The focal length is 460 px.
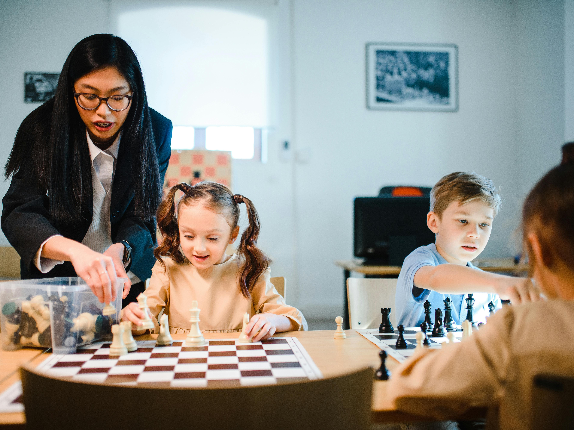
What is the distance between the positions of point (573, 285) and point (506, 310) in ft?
0.40

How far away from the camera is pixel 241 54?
4701mm

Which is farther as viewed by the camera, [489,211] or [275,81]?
[275,81]

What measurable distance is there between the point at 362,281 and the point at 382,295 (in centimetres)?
11

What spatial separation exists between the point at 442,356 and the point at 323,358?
409 mm

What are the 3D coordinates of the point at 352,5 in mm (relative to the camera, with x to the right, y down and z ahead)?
(687, -2216, 4861)

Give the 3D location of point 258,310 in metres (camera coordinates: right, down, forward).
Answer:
(-0.11, 0.36, 1.72)

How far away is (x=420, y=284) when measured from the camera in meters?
1.60

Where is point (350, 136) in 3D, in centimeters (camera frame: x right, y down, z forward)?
(68, -83, 490)

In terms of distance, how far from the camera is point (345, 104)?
16.0ft

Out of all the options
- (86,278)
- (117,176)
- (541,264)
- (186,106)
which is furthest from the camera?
(186,106)

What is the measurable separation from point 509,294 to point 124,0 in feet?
15.6

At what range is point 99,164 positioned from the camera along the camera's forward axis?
178cm

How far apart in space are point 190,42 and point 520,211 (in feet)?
14.3

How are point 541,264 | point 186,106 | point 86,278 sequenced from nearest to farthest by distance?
1. point 541,264
2. point 86,278
3. point 186,106

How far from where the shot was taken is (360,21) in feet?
16.0

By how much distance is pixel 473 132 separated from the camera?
16.6 feet

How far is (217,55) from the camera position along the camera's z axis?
4.67m

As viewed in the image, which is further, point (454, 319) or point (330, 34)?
point (330, 34)

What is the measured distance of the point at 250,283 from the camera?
176 centimetres

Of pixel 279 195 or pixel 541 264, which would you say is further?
pixel 279 195

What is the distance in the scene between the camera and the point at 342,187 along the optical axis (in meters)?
4.90

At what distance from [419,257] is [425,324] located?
30 centimetres
